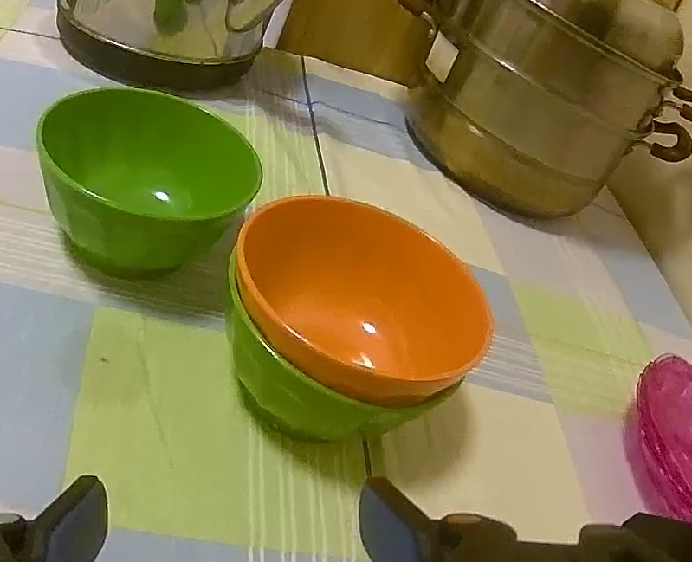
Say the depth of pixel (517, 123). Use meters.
It's about 0.617 meters away.
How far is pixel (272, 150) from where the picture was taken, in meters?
It's about 0.597 meters away.
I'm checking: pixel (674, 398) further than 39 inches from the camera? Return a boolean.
false
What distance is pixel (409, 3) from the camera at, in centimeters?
About 65.1 centimeters.
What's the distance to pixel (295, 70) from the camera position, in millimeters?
I'd say 751 millimeters.
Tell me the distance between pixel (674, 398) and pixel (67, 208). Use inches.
About 20.1 inches.
